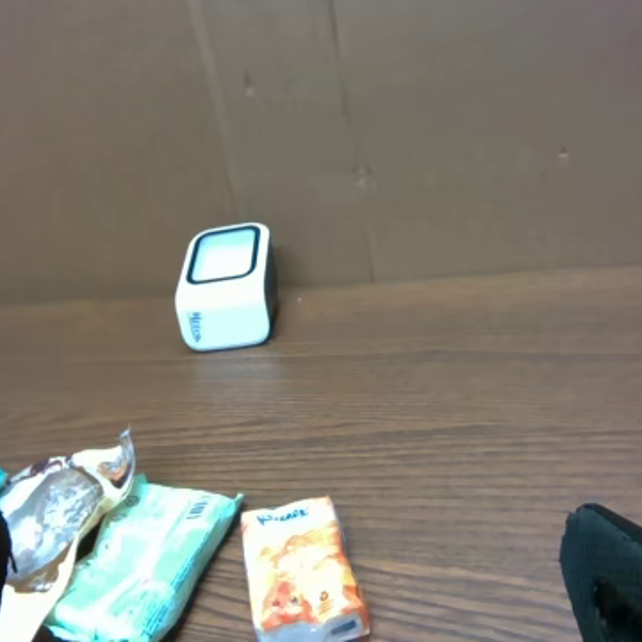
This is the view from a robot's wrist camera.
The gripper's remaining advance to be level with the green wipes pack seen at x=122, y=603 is 12.5 cm.
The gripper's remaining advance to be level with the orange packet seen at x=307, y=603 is 11.3 cm.
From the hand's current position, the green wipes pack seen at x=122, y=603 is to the left.
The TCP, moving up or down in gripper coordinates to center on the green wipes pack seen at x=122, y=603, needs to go 17.1 cm down.
